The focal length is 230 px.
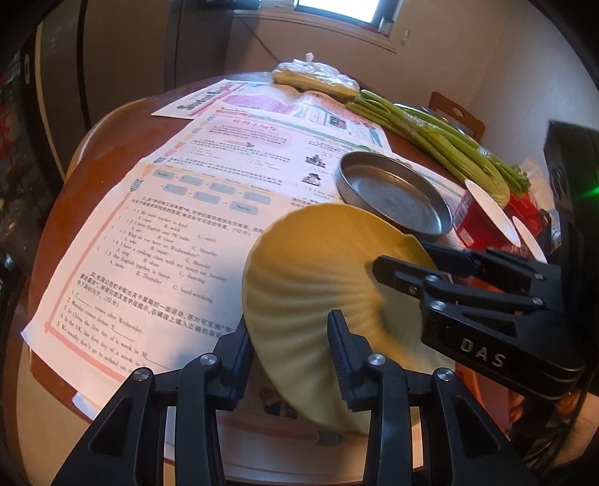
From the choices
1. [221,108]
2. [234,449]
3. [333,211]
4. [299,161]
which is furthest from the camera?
[221,108]

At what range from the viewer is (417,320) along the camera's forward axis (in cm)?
14.3

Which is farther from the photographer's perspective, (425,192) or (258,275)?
(425,192)

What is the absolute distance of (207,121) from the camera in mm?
255

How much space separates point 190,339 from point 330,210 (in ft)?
0.405

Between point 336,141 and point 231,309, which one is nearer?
point 231,309

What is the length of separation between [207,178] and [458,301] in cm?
20.6

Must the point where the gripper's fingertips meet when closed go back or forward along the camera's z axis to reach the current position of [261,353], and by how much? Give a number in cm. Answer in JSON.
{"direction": "back", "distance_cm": 3.5}

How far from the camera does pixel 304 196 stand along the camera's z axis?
0.662 ft

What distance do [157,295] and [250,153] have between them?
0.175 meters

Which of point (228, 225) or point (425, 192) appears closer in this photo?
point (228, 225)

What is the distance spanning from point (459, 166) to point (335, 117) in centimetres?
25.4

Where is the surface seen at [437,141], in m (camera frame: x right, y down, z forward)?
(0.273, -0.222, 0.344)

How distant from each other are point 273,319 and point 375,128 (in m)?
0.423

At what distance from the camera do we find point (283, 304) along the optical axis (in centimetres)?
11.9

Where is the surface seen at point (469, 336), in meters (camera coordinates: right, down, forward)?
(0.065, 0.030, 0.064)

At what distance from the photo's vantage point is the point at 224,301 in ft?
0.434

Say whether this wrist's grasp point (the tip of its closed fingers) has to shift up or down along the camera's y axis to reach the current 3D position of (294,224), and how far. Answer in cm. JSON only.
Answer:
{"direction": "up", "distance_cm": 5.5}

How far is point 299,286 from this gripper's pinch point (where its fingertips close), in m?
0.017

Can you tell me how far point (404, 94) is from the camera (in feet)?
3.356

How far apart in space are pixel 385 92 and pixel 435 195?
1.255 metres

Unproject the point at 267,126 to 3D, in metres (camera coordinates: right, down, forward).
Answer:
(-0.037, -0.171, 0.271)

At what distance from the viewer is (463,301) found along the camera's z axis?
8.5 centimetres

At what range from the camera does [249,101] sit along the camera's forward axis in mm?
322

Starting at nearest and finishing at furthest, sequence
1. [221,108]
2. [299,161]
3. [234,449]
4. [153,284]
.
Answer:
[234,449], [153,284], [299,161], [221,108]

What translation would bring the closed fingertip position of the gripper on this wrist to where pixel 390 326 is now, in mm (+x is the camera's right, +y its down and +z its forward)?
(63, 12, 9)

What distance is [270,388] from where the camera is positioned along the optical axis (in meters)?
0.109
